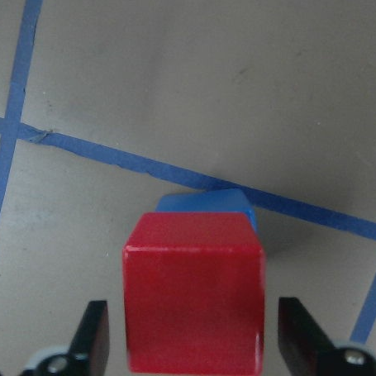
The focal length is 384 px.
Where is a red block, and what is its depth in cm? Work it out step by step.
Pixel: (194, 289)
Endpoints: (124, 293), (263, 293)
Span in pixels = 263 - 124 = 139 px
True span ~ 4.8 cm
Distance from the camera = focal length * true span / span in pixels = 384 * 4.8 / 139 = 13.3 cm
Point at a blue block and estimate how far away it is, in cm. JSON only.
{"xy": [208, 204], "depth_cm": 19.2}
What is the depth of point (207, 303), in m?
0.134
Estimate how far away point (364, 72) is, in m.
0.209
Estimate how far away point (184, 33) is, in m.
0.214
